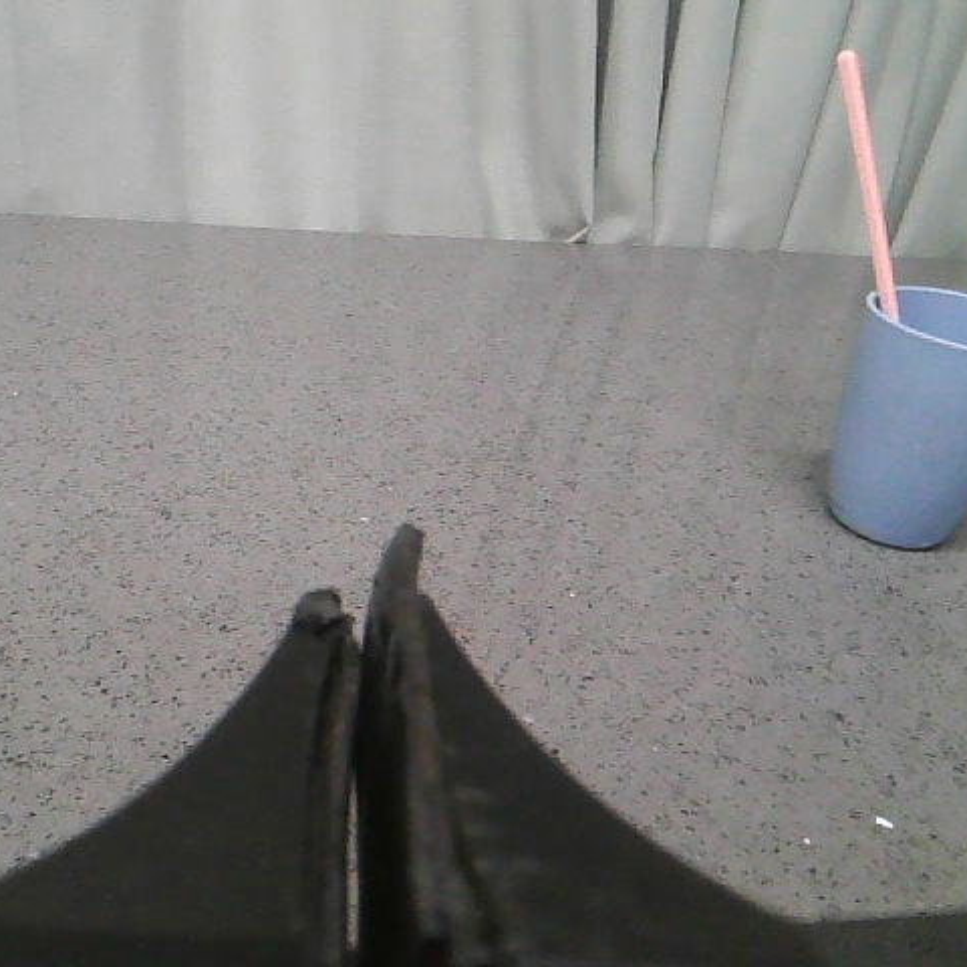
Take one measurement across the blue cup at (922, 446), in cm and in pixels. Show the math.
True size: about 12.1 cm
Edge pixels: (897, 547), (961, 293)
Size in the image = sqrt((961 - 897)^2 + (547 - 293)^2) = 262 px
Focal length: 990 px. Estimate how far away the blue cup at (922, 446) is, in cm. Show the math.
Depth = focal length * true size / size in the image = 990 * 12.1 / 262 = 45.7 cm
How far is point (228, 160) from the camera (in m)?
0.796
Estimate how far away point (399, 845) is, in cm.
7.9
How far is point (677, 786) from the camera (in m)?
0.327
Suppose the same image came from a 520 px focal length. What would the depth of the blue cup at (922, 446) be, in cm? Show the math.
Depth = focal length * true size / size in the image = 520 * 12.1 / 262 = 24.0 cm
